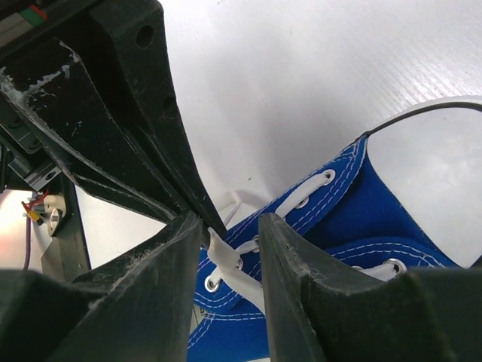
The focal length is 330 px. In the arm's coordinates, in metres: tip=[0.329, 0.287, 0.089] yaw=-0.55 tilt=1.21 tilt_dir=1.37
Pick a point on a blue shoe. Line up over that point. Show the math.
Blue shoe: at (432, 196)
Where the gripper would land: (313, 227)
Offset right in the image: about 0.076 m
Offset up in the image: about 0.008 m
Image right, in the arm's axes = (cos(yaw), sin(yaw)) = (cos(-0.55), sin(-0.55)) = (0.853, -0.523)
Image up, in the arm's axes = (-sin(yaw), cos(yaw)) = (0.523, 0.853)
Move = offset right * image right + offset up * image up = 0.076 * (0.853, -0.523) + 0.008 * (0.523, 0.853) = (0.069, -0.033) m
Target = tip + move = (0.329, 0.287) + (0.069, -0.033) = (0.398, 0.254) m
Length of the move = sqrt(0.069^2 + (-0.033)^2) = 0.076 m
Lined up before the move (within 0.02 m)? 0.076 >= 0.02, so no
